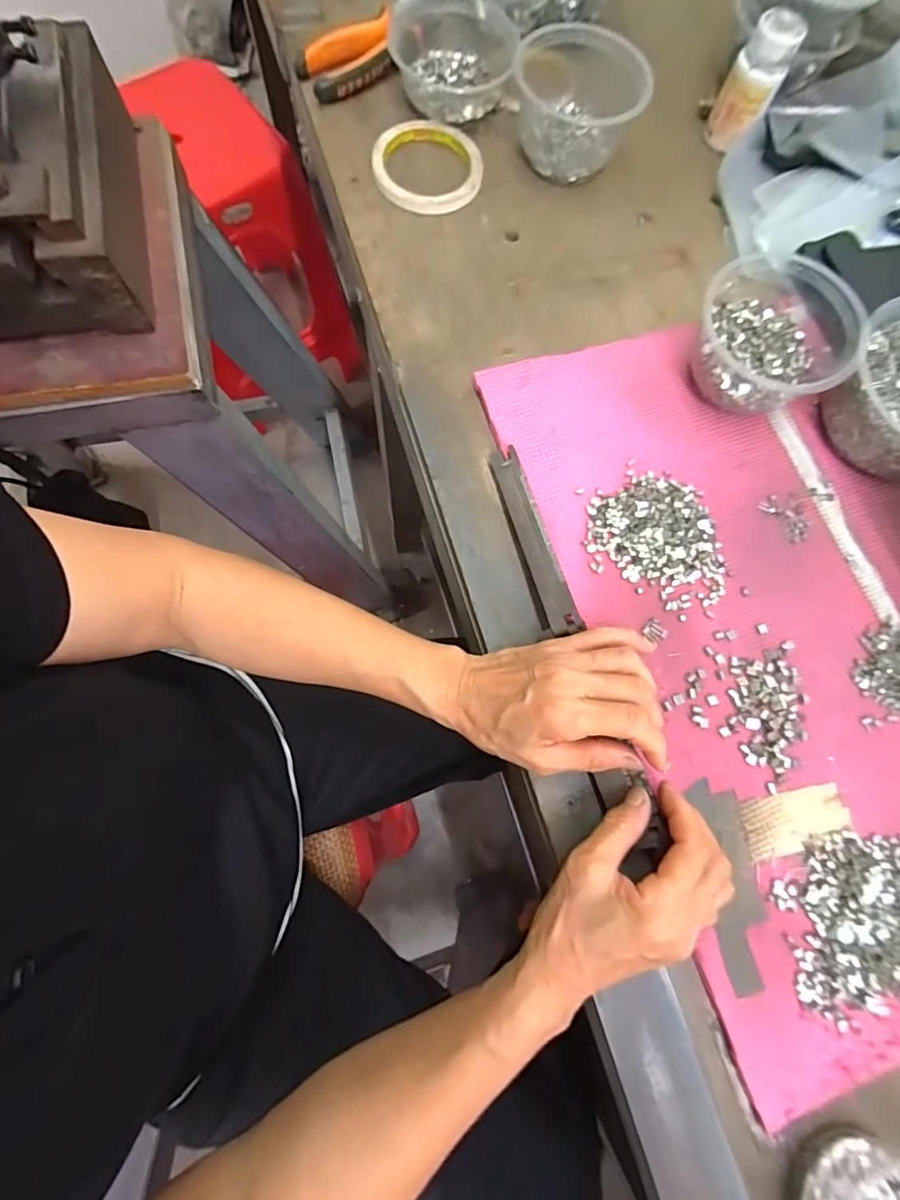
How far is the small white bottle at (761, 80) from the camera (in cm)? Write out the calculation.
Endpoints: (795, 11), (713, 150)
Physical span ≈ 14.4 cm
Span in the image = √((795 - 713)² + (150 - 11)²) = 161 px
Focal length ≈ 500 px
Depth = focal length · physical span / span in the image = 500 · 14.4 / 161 = 44.7 cm
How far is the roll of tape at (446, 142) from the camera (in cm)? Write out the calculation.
Endpoints: (371, 167), (483, 167)
Physical span ≈ 10.1 cm
Span in the image = 483 - 371 = 112 px
Depth = focal length · physical span / span in the image = 500 · 10.1 / 112 = 45.1 cm
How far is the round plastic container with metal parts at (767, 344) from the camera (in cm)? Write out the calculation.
Endpoints: (696, 335), (864, 335)
Physical span ≈ 12.9 cm
Span in the image = 864 - 696 = 168 px
Depth = focal length · physical span / span in the image = 500 · 12.9 / 168 = 38.4 cm
